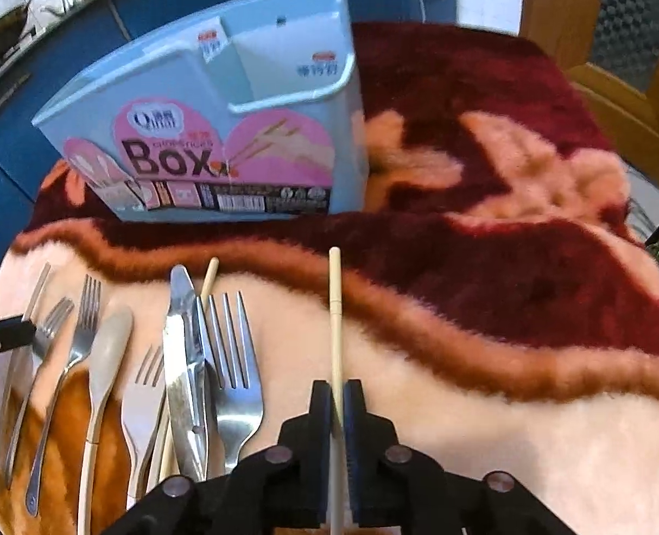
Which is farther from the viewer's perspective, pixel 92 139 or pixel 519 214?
pixel 519 214

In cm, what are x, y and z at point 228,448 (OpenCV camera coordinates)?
(-4.3, 7.5, 12.0)

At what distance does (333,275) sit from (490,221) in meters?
0.083

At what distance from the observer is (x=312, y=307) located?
0.147 m

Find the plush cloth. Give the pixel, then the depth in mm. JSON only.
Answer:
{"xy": [468, 363], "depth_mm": 122}

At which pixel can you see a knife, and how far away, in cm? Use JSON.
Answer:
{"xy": [180, 342], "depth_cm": 14.2}

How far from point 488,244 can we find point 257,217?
0.123 metres

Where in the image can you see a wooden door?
(658, 38)

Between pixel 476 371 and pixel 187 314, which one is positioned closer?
pixel 476 371

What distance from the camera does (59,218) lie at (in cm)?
25.2

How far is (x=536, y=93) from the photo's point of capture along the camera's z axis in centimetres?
21.1

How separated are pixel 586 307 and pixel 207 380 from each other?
179 mm

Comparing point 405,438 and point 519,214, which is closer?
point 405,438

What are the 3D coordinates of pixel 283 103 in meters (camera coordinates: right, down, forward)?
(-0.018, -0.065, 0.120)

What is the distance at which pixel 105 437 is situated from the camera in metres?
0.130

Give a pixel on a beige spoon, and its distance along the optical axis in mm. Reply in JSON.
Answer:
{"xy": [107, 352], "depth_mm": 151}

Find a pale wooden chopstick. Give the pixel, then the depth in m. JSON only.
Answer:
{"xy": [335, 309], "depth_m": 0.143}

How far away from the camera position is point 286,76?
0.530ft

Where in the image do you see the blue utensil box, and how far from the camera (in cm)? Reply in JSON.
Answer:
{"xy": [223, 114], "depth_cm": 12.4}

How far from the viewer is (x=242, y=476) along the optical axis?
0.063m

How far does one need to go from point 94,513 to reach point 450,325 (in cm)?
20.8

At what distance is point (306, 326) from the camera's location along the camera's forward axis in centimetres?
14.3

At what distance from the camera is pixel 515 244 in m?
0.143
